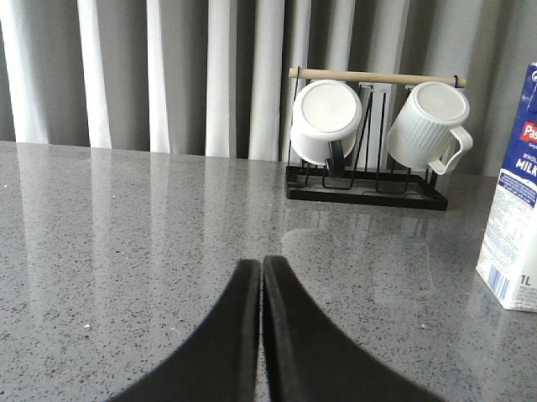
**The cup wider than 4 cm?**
Yep.

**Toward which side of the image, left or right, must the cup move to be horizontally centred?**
Left.

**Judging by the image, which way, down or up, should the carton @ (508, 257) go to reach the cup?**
Up.

